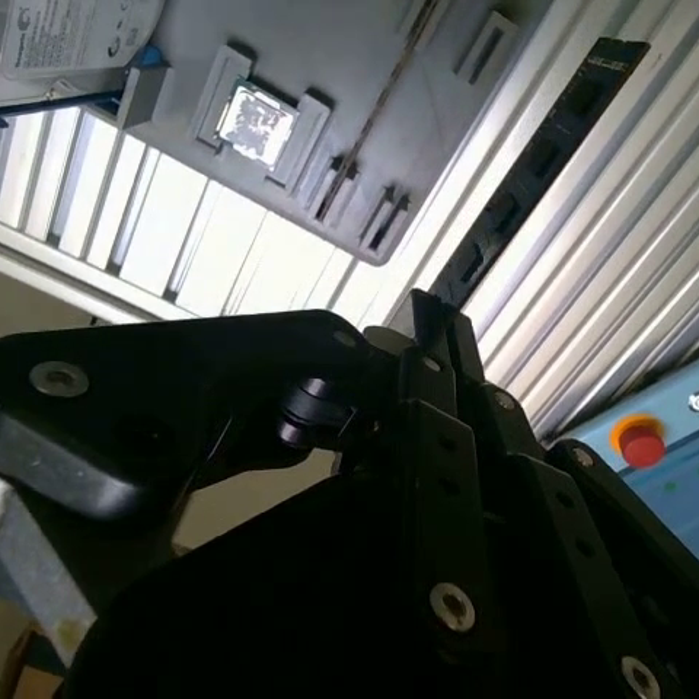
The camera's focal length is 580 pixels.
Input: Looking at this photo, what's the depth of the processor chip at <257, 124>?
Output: about 0.317 m
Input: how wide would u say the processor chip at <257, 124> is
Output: about 0.036 m
